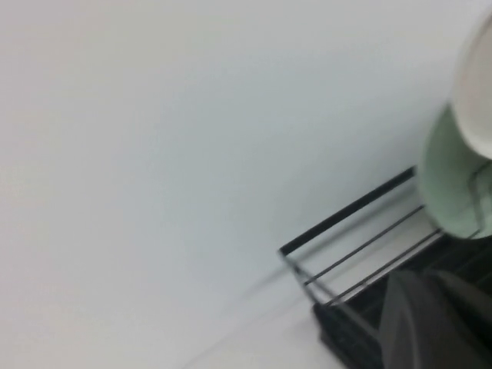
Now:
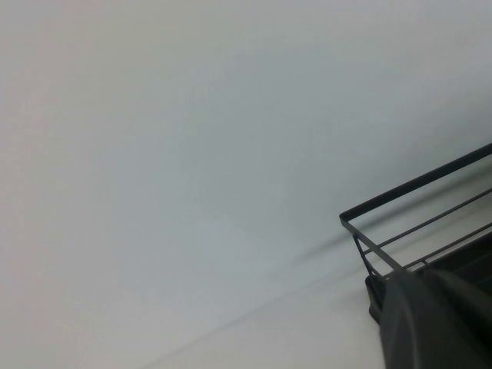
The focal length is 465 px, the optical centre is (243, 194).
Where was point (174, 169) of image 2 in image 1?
[110, 220]
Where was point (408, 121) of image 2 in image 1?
[334, 152]
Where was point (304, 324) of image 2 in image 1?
[256, 359]
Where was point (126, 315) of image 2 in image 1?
out of view
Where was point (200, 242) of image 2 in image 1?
[144, 290]
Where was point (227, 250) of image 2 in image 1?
[172, 294]
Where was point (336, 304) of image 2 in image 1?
[285, 335]
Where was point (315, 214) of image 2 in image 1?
[257, 249]
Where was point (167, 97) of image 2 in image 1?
[98, 150]
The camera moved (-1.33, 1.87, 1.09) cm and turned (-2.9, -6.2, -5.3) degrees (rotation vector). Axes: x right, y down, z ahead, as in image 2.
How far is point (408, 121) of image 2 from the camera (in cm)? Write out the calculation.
Same point in image 1: (334, 152)
Lens distortion: small
Without the rotation = (334, 152) rotated by (2.9, 6.2, 5.3) degrees = (393, 138)
Shift in y = 138 - 121 = 17 px
Pixels from centre = 138 - 194 = -56 px
Depth = (focal length * move down - pixels from centre * move ahead) / shift = (465 * 1.87 - (-56) * 1.09) / 17 = (869.55 - (-61.04)) / 17 = 930.59 / 17 = 54.7 cm
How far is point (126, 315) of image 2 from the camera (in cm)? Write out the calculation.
Same point in image 1: out of view, so can't triangulate
Estimated depth ≈ 55.8 cm
